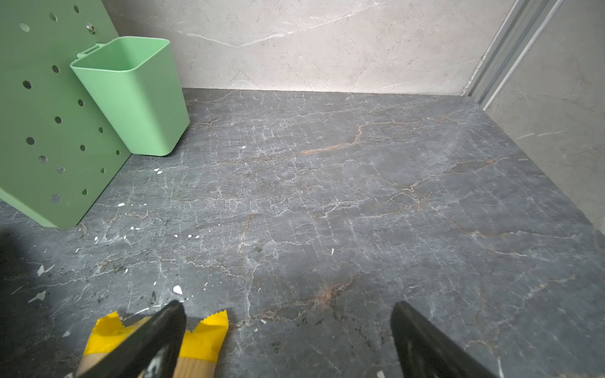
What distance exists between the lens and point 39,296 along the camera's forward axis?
0.170 m

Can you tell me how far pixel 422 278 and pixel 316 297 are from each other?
92 millimetres

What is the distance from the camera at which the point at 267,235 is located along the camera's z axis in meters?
0.204

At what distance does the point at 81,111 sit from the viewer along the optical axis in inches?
8.44

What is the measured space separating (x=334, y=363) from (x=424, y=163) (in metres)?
0.234

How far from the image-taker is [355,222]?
0.699ft

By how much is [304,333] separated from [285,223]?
0.293ft

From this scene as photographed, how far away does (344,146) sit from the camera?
0.946ft

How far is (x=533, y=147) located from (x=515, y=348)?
32.6 cm

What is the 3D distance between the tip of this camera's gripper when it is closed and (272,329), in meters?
0.076

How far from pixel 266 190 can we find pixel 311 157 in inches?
2.98

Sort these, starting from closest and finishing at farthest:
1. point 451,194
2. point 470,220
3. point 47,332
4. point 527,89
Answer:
point 47,332 < point 470,220 < point 451,194 < point 527,89

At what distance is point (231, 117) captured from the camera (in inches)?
13.20

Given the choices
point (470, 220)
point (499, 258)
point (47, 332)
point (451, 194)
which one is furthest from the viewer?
point (451, 194)

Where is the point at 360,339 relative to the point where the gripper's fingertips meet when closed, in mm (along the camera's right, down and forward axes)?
(49, 50, 56)

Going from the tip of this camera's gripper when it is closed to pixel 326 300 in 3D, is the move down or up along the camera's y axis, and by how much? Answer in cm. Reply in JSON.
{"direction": "down", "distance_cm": 3.2}

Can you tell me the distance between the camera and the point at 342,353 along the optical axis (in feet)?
0.481

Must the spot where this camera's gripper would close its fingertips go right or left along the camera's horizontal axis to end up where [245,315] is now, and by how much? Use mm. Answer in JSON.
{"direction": "left", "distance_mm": 35}

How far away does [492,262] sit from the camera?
18.7 cm

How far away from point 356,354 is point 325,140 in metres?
0.228

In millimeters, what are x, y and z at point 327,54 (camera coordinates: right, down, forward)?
(65, -227, 382)

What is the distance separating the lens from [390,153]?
0.921 feet

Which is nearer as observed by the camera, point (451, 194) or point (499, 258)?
point (499, 258)

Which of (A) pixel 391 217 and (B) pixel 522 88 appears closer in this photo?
(A) pixel 391 217

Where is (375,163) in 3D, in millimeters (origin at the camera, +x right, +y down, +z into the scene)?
(106, -30, 268)

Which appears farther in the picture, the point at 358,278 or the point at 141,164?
the point at 141,164

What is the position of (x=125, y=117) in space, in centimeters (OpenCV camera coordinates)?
(-17.9, -7.2, 22.9)
